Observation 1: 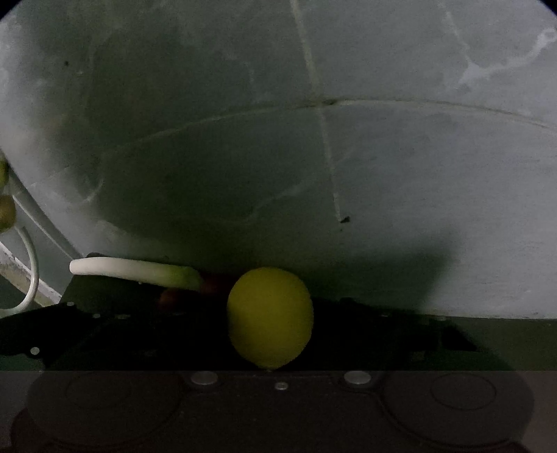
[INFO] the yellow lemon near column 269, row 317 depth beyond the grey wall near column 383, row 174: 4.4 cm.
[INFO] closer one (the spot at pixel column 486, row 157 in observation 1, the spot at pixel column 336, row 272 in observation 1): The spot at pixel column 486, row 157 in observation 1.
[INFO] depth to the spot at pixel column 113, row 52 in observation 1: 7.1 cm.
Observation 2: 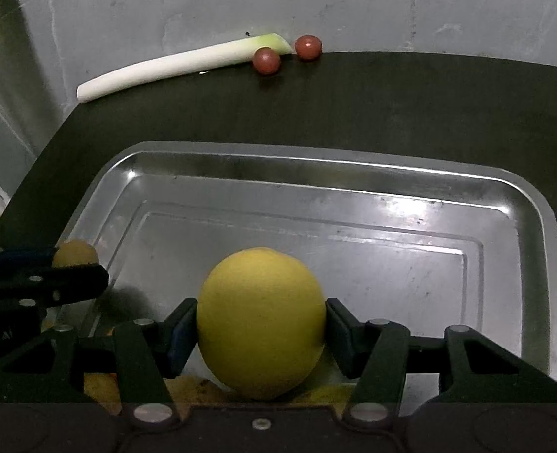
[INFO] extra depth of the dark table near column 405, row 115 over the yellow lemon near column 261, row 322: 12.7 cm.
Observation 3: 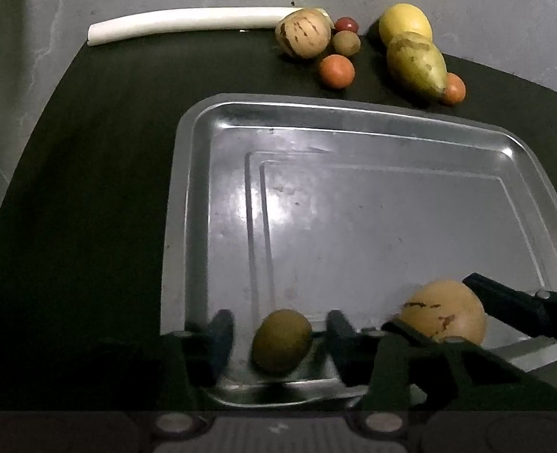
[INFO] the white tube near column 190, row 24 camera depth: 30.5 cm.
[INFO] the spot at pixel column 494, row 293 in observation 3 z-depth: 15.6 cm.
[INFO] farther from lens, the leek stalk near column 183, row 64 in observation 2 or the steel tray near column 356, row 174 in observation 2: The leek stalk.
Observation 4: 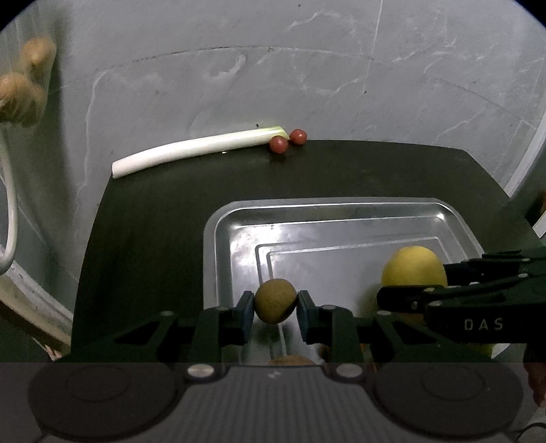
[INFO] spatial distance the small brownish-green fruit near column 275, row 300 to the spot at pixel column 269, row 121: 26.6 cm.
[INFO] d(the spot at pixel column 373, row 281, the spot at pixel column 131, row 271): 22.1 cm.
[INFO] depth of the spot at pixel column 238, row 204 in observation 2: 22.6 cm.
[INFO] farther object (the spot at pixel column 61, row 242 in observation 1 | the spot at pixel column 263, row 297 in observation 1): The spot at pixel column 61, row 242 in observation 1.
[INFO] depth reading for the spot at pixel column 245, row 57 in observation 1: 6.9 cm.
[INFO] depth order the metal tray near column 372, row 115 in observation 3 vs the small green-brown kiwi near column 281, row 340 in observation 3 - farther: The metal tray.
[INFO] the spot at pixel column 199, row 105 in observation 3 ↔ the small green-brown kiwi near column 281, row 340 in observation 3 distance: 16.0 cm.
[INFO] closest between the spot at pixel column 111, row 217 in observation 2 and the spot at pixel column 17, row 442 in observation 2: The spot at pixel column 17, row 442 in observation 2.
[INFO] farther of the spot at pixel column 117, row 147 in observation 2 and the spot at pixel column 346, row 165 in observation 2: The spot at pixel column 117, row 147 in observation 2.
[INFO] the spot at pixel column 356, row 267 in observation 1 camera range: 14.6 cm.
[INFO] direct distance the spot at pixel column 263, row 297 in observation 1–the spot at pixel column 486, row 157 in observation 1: 12.4 cm.
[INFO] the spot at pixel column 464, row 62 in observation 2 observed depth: 27.1 cm.
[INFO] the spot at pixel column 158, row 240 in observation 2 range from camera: 22.4 cm.
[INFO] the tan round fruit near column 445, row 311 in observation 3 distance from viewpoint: 14.7 cm.
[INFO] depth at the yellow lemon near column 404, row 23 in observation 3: 29.6 cm.
